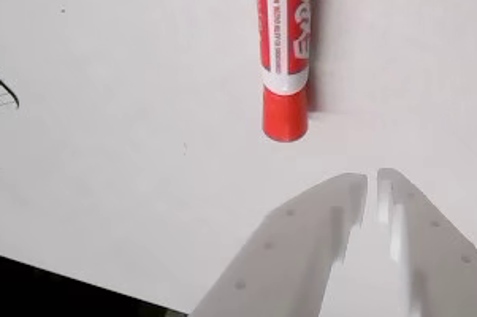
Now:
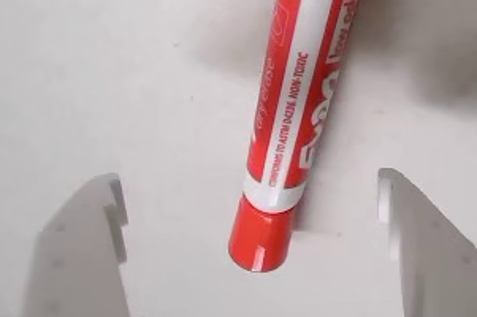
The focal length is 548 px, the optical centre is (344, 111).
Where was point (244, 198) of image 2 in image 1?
[264, 84]
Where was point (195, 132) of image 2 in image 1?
[225, 38]
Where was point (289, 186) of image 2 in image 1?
[292, 72]
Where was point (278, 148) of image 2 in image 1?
[276, 43]
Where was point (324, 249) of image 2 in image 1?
[338, 122]
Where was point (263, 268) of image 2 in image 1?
[290, 139]
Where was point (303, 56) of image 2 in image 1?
out of view
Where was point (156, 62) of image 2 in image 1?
out of view
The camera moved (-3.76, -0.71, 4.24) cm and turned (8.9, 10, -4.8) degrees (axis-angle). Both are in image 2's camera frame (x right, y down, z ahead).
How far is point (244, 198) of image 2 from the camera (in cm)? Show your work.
Same point in image 1: (264, 84)
Lens distortion: small
Without the rotation = (264, 84) rotated by (-8.9, -10, 4.8) degrees = (161, 159)
Parallax in x = 161 − 244 = -83 px
Pixels from centre = 161 − 344 = -183 px
Depth = (focal length × move right − pixels from centre × move ahead) / parallax = (548 × (-3.76) − (-183) × 4.24) / (-83) = (-2060.48 − (-775.92)) / (-83) = -1284.56 / (-83) = 15.5 cm
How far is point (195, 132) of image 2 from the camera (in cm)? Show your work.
Same point in image 1: (225, 38)
Lens distortion: small
Without the rotation = (225, 38) rotated by (-8.9, -10, 4.8) degrees = (125, 108)
Parallax in x = 125 − 195 = -70 px
Pixels from centre = 125 − 344 = -219 px
Depth = (focal length × move right − pixels from centre × move ahead) / parallax = (548 × (-3.76) − (-219) × 4.24) / (-70) = (-2060.48 − (-928.56)) / (-70) = -1131.92 / (-70) = 16.2 cm
